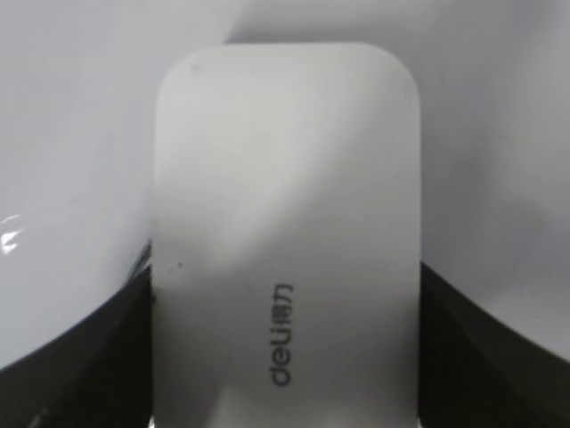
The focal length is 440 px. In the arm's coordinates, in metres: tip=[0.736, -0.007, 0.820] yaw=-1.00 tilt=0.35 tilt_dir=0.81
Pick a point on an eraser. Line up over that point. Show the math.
Eraser: pixel (285, 224)
Where the gripper would land: (282, 289)
Offset right in the picture: about 0.002 m
Offset up in the picture: about 0.022 m
Picture right, in the arm's axes = (cos(yaw), sin(yaw)) = (cos(-1.00), sin(-1.00)) = (0.540, -0.841)
Picture up, in the arm's axes = (-sin(yaw), cos(yaw)) = (0.841, 0.540)
Move = offset right * picture right + offset up * picture up = 0.002 * (0.540, -0.841) + 0.022 * (0.841, 0.540) = (0.020, 0.010) m
New position = tip + move = (0.736, -0.007) + (0.020, 0.010) = (0.756, 0.003) m
Distance to move = sqrt(0.020^2 + 0.010^2) = 0.022 m
Lined up before moving (within 0.02 m)? 0.022 >= 0.02, so no
